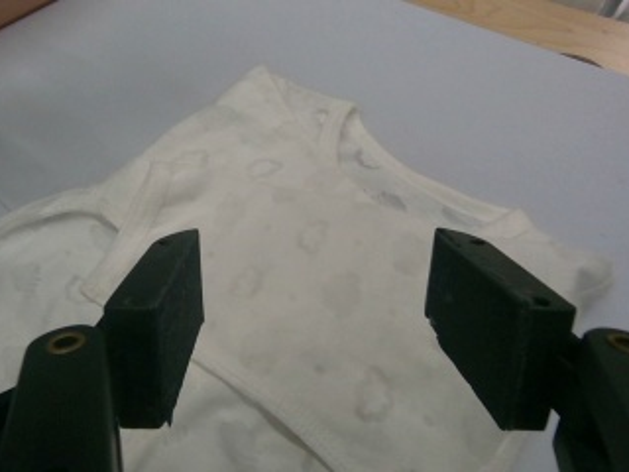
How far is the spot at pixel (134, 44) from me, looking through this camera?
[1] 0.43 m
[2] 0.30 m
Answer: 2
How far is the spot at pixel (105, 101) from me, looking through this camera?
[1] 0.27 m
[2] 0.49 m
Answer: 1
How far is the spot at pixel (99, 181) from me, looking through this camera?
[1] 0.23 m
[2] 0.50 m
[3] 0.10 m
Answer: 1
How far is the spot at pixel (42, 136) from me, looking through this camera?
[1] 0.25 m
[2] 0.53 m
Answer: 1
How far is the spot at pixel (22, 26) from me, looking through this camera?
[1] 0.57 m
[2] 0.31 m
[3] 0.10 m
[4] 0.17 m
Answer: 2
